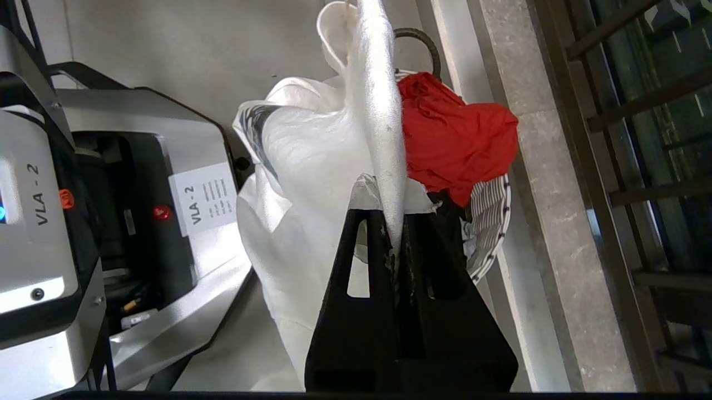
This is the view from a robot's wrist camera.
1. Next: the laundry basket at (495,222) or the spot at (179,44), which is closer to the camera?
Closer: the laundry basket at (495,222)
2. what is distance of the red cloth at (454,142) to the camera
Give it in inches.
Approximately 20.4in.
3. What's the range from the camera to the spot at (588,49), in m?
Close to 0.578m.
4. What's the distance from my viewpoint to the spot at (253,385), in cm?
I'd say 77.8cm.
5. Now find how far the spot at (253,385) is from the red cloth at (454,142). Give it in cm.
Estimated: 66.3cm.
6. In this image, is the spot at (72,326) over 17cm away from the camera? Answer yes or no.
Yes
